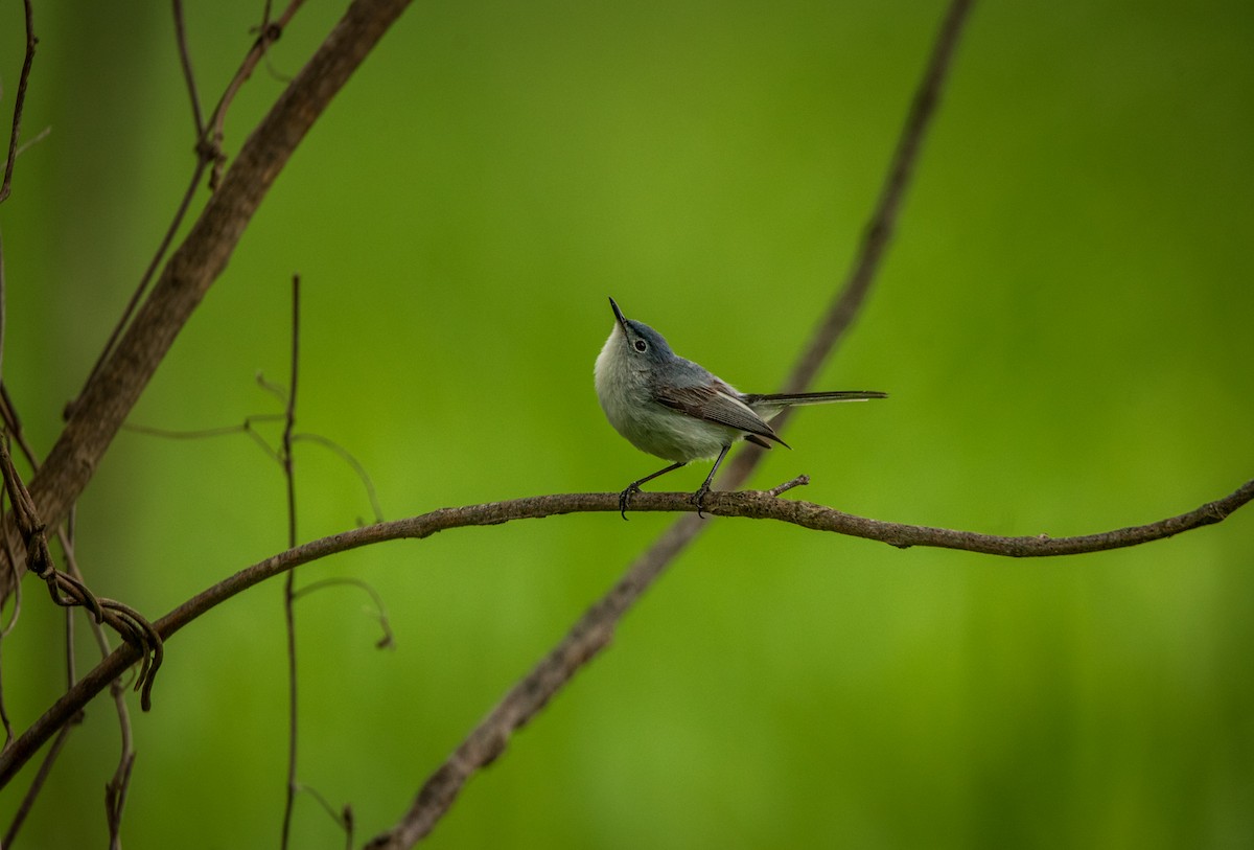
### How much distance separates the camera from the surface at (421, 605)?
A. 20.3 centimetres B. 12.2 centimetres C. 33.8 centimetres D. 56.2 centimetres
D

### How much distance separates the camera from the blue-gray gnatcatcher?
A. 74.8 centimetres B. 132.2 centimetres C. 42.3 centimetres D. 23.9 centimetres
C

### How much distance separates the camera from the surface at (27, 329)?
A. 211.0 centimetres B. 104.8 centimetres C. 424.7 centimetres D. 52.1 centimetres
D

### How much distance separates the camera from the surface at (75, 24)?
A. 51.5 centimetres B. 30.3 centimetres
A

### How much distance separates the camera from the surface at (142, 17)?
A. 53.0 centimetres B. 26.1 centimetres
A

